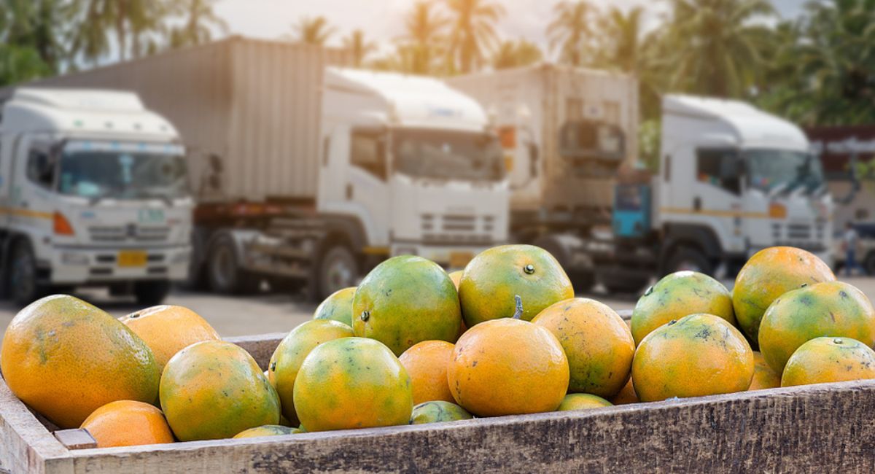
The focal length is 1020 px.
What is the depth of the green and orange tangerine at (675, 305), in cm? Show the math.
Opposite edges: (630, 318), (731, 297)
Physical size ≈ 30.8 cm
Size in pixels = √((731 − 630)² + (318 − 297)²) = 103 px
Distance from the camera = focal length × physical size / size in pixels = 1020 × 30.8 / 103 = 305.0 cm
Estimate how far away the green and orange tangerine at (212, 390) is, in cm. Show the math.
Opposite edges: (158, 391), (276, 391)
Physical size ≈ 26.7 cm
Size in pixels = 276 − 158 = 118 px
Distance from the camera = focal length × physical size / size in pixels = 1020 × 26.7 / 118 = 230.8 cm
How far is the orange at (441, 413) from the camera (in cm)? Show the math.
Opposite edges: (409, 421), (471, 415)
Physical size ≈ 14.2 cm
Size in pixels = √((471 − 409)² + (421 − 415)²) = 62 px
Distance from the camera = focal length × physical size / size in pixels = 1020 × 14.2 / 62 = 233.6 cm
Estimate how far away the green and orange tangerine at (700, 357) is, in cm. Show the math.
Opposite edges: (632, 359), (754, 358)
Physical size ≈ 29.6 cm
Size in pixels = √((754 − 632)² + (359 − 358)²) = 122 px
Distance from the camera = focal length × physical size / size in pixels = 1020 × 29.6 / 122 = 247.5 cm
